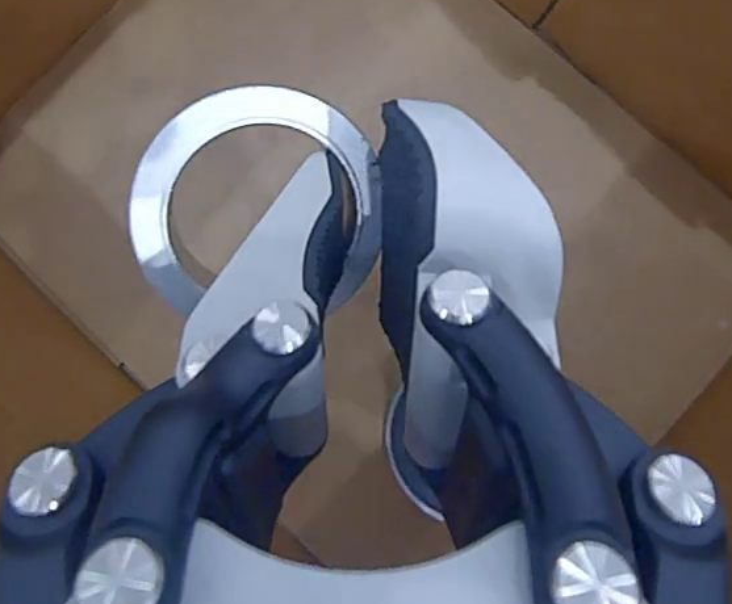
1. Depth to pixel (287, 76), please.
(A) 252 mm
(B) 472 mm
A
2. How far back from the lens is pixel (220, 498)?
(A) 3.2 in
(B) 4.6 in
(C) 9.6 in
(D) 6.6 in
A
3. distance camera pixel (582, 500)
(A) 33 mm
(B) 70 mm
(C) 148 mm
B
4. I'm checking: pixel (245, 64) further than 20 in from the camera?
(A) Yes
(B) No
B
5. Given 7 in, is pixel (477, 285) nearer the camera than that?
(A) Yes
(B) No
A
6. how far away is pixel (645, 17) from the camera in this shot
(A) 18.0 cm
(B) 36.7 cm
A
